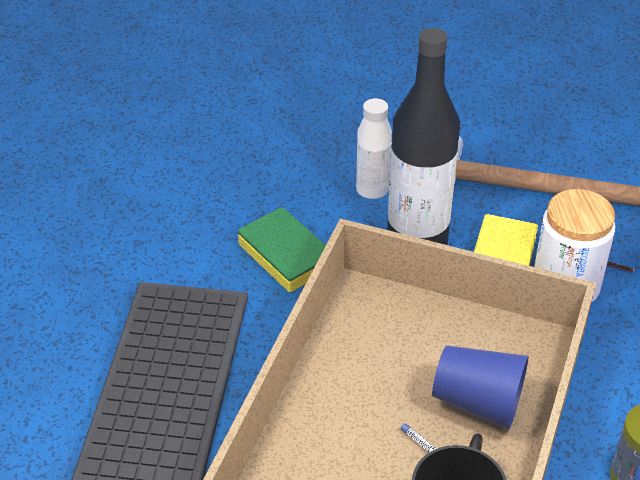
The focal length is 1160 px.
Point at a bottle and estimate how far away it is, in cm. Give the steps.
Pixel: (424, 149)
Edge pixels: (392, 131), (458, 138)
Apparent size = √((458 − 392)² + (138 − 131)²) = 66 px
Actual size ≈ 7.5 cm
Depth = focal length × actual size ÷ apparent size = 1160 × 7.5 ÷ 66 = 131.8 cm
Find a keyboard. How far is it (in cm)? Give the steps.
Pixel: (164, 386)
Edge pixels: (108, 373), (222, 401)
Apparent size = √((222 − 108)² + (401 − 373)²) = 117 px
Actual size ≈ 13.3 cm
Depth = focal length × actual size ÷ apparent size = 1160 × 13.3 ÷ 117 = 131.9 cm
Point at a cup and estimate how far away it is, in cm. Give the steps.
Pixel: (481, 382)
Edge pixels: (436, 371), (520, 393)
Apparent size = √((520 − 436)² + (393 − 371)²) = 87 px
Actual size ≈ 9.0 cm
Depth = focal length × actual size ÷ apparent size = 1160 × 9.0 ÷ 87 = 120.0 cm
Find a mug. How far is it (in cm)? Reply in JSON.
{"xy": [459, 463], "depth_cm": 113.3}
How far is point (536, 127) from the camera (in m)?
1.594
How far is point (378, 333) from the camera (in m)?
1.321
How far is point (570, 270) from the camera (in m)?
1.304
